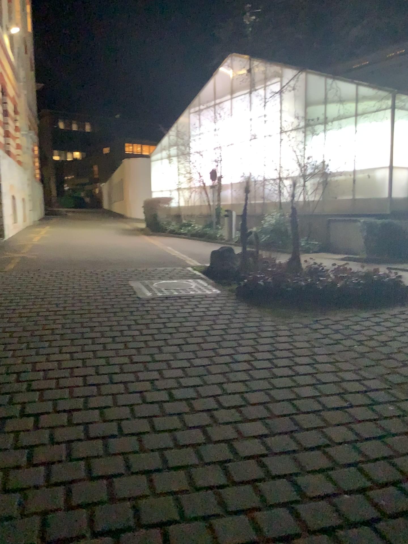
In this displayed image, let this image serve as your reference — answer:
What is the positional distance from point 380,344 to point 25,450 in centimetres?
326

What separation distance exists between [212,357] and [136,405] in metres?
1.12

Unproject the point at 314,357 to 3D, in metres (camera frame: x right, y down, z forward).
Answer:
(0.99, 0.81, 4.02)

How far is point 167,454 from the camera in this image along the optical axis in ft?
8.11

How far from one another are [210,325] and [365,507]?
3.00 meters

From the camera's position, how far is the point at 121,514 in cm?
200

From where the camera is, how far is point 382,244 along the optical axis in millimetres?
4688

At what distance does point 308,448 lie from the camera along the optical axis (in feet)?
8.41

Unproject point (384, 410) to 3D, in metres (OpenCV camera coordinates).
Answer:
(1.22, 0.97, 3.02)

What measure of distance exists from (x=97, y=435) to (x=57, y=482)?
450 mm

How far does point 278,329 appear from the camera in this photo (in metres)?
4.86

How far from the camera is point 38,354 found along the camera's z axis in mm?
3959

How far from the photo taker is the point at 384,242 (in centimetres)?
466

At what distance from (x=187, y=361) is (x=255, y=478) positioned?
1.67m

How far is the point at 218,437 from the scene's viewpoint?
8.75 ft

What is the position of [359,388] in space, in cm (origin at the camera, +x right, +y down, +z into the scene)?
(116, 91, 335)

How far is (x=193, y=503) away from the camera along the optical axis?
208 centimetres
